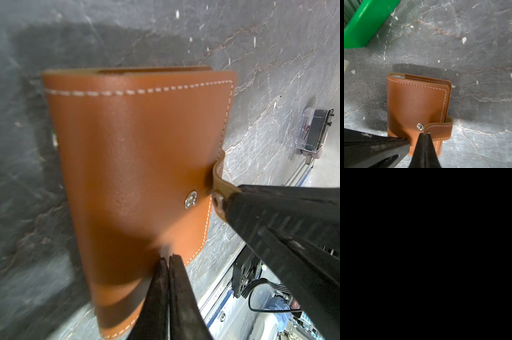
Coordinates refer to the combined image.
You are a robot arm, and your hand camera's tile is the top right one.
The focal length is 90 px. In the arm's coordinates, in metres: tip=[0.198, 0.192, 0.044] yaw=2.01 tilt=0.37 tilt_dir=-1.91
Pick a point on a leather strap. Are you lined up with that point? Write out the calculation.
Leather strap: pixel (439, 129)
Going straight down, the gripper lands at: (427, 127)
Gap right in the picture ≈ 0.015 m
Gap up in the picture ≈ 0.003 m
Picture right, in the arm's axes = (cos(yaw), sin(yaw)) = (cos(2.01), sin(2.01)) = (-0.425, 0.905)
Picture up, in the arm's axes = (-sin(yaw), cos(yaw)) = (-0.905, -0.425)
Move = gap right × picture right + gap up × picture up = 0.015 × (-0.425, 0.905) + 0.003 × (-0.905, -0.425) = (-0.009, 0.012) m
Goal = tip + move = (0.198, 0.192) + (-0.009, 0.012) = (0.189, 0.204) m
Distance to move = √((-0.009)² + 0.012²) = 0.015 m
Lined up (within 0.02 m)? 0.015 < 0.02, so yes
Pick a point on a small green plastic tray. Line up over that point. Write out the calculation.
Small green plastic tray: pixel (354, 33)
Going straight down, the gripper lands at: (427, 127)
Gap right in the picture ≈ -0.069 m
Gap up in the picture ≈ 0.095 m
Picture right, in the arm's axes = (cos(yaw), sin(yaw)) = (cos(2.01), sin(2.01)) = (-0.425, 0.905)
Picture up, in the arm's axes = (-sin(yaw), cos(yaw)) = (-0.905, -0.425)
Move = gap right × picture right + gap up × picture up = -0.069 × (-0.425, 0.905) + 0.095 × (-0.905, -0.425) = (-0.057, -0.103) m
Goal = tip + move = (0.198, 0.192) + (-0.057, -0.103) = (0.141, 0.089) m
Distance to move = √((-0.057)² + (-0.103)²) = 0.118 m
Lined up before moving (within 0.02 m)? 0.118 ≥ 0.02, so no
